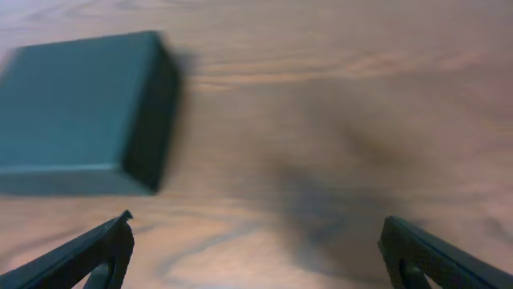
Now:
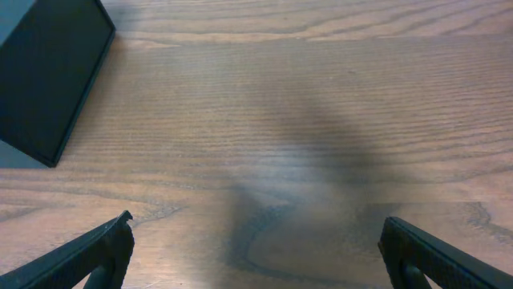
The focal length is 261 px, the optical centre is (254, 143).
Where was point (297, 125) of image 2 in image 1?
[341, 155]
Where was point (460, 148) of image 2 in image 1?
[480, 171]
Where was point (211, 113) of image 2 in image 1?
[270, 147]
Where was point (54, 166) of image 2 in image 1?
[157, 193]
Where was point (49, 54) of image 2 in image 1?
[148, 111]
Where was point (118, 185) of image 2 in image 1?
[206, 208]
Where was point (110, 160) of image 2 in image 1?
[197, 188]
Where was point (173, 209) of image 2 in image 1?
[251, 226]
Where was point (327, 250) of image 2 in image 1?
[371, 255]
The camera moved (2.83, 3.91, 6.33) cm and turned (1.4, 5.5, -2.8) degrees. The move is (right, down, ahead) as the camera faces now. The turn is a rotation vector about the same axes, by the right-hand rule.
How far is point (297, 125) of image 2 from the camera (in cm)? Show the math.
Same point in image 1: (341, 155)
Lens distortion: small
Corrected for the turn = (341, 155) rotated by (-1.4, -5.5, 2.8) degrees = (313, 165)
Disparity in y = 165 - 125 = 40 px
Pixels from centre = 165 - 143 = 22 px
Depth = (focal length * move down - pixels from centre * move ahead) / disparity = (261 * 3.91 - 22 * 6.33) / 40 = (1020.51 - 139.26) / 40 = 881.25 / 40 = 22.0 cm
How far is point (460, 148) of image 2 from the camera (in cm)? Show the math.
Same point in image 1: (480, 171)
Lens distortion: small
Corrected for the turn = (480, 171) rotated by (-1.4, -5.5, 2.8) degrees = (438, 185)
Disparity in y = 185 - 148 = 37 px
Pixels from centre = 185 - 143 = 42 px
Depth = (focal length * move down - pixels from centre * move ahead) / disparity = (261 * 3.91 - 42 * 6.33) / 37 = (1020.51 - 265.86) / 37 = 754.65 / 37 = 20.4 cm
